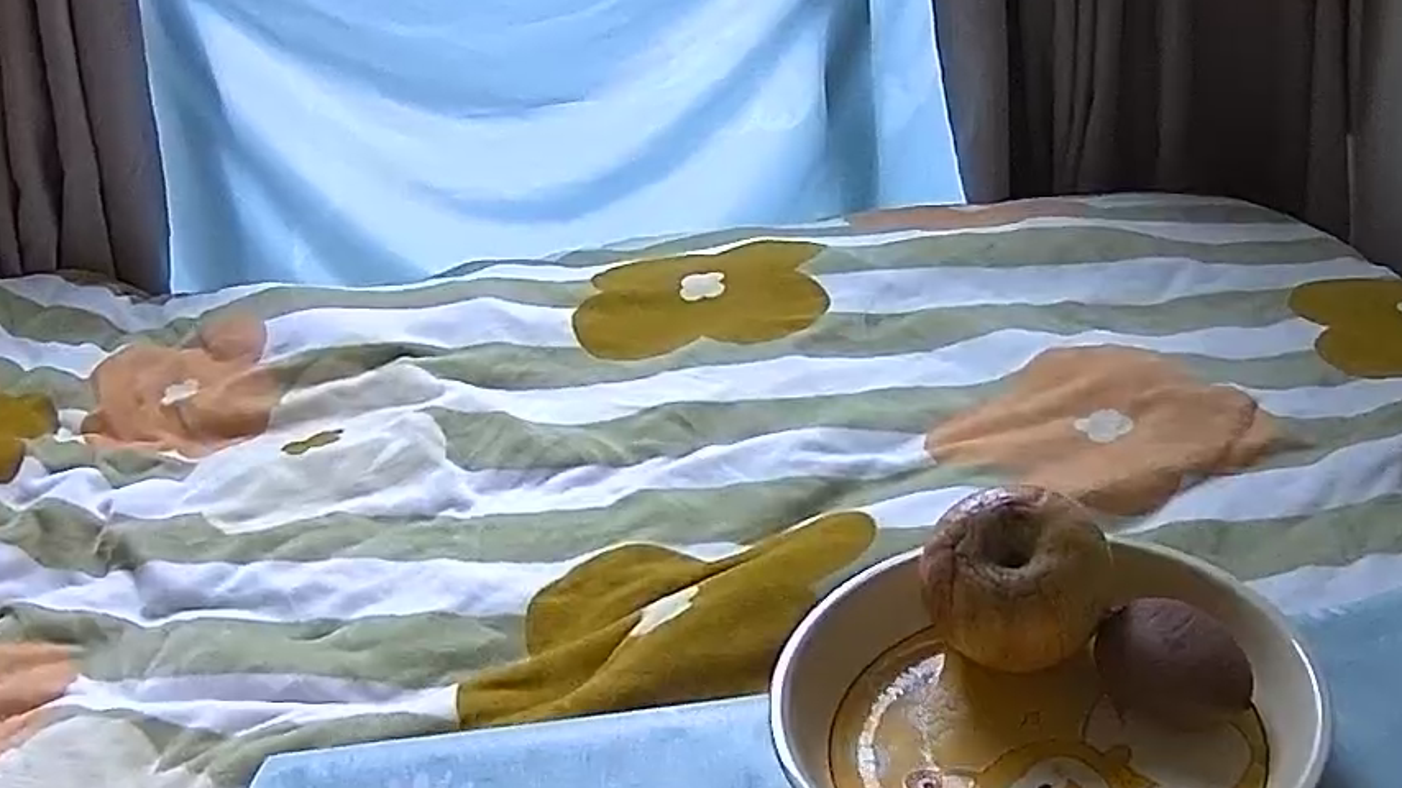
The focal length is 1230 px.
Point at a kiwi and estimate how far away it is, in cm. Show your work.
Position in the image: (1172, 664)
Edge pixels: (1096, 641), (1253, 681)
Span in the image = √((1253 − 1096)² + (681 − 641)²) = 162 px
Actual span ≈ 6.0 cm
Distance from the camera = focal length × actual span ÷ span in the image = 1230 × 6.0 ÷ 162 = 45.6 cm
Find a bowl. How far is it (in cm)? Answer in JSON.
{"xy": [872, 611], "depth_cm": 48.3}
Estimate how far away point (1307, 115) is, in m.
1.503
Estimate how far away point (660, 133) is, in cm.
158.3
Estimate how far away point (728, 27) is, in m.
1.535
